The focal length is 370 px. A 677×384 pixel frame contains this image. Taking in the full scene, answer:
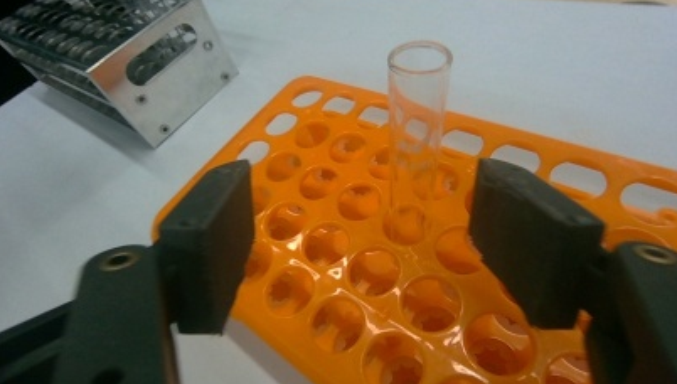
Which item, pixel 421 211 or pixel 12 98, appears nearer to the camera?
pixel 421 211

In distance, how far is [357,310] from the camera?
4.87 inches

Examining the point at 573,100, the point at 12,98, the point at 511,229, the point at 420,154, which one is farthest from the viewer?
the point at 12,98

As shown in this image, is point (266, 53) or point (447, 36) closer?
point (447, 36)

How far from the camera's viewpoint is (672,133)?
0.607 ft

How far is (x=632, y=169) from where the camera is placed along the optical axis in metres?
0.128

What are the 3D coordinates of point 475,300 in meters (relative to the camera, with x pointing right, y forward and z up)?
(0.043, 0.116, -0.034)

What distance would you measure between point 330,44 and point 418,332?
26.9 cm

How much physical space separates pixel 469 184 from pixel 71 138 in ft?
1.166

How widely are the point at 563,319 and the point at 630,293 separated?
20 millimetres

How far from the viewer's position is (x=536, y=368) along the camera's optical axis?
102 mm

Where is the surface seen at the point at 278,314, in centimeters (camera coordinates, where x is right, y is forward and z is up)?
(-2.1, 13.0, -4.3)

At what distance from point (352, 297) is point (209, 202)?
0.223 feet

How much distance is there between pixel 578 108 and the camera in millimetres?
210

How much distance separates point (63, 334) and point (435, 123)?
90mm

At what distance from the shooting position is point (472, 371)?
10.5 cm

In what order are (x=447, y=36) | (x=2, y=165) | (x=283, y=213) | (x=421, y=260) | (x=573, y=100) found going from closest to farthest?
(x=421, y=260) < (x=283, y=213) < (x=573, y=100) < (x=447, y=36) < (x=2, y=165)

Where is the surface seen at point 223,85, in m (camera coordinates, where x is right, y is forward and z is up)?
(-0.101, 0.318, 0.094)

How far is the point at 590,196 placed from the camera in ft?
0.418

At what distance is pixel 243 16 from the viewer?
15.64 inches

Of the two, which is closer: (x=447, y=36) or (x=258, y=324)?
(x=258, y=324)

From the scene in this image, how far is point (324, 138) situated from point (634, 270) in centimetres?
13.8

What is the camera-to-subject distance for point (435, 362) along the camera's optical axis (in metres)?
0.108
